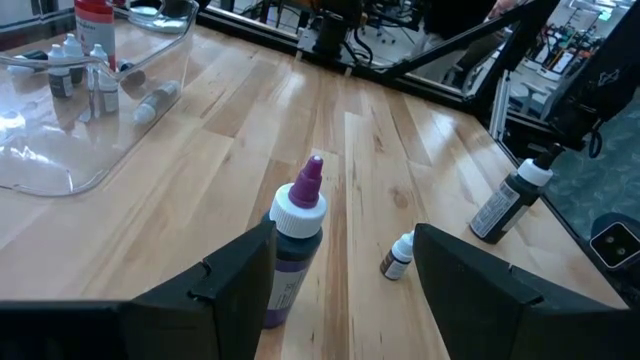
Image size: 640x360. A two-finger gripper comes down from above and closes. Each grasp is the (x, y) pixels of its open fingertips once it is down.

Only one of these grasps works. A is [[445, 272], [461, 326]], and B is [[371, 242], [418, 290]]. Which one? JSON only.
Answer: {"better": "B", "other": "misses"}

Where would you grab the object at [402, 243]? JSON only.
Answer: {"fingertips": [[387, 242], [397, 290]]}

